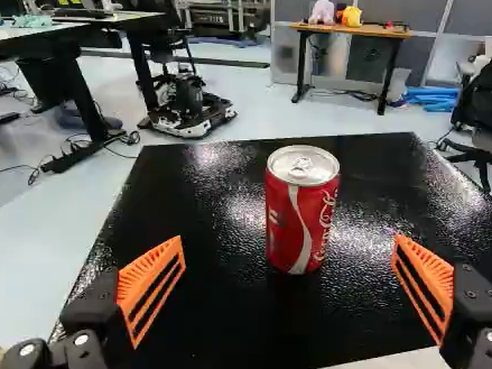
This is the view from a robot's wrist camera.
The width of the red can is 5.3 cm.
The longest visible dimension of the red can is 11.5 cm.
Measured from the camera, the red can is 20.1 cm away.
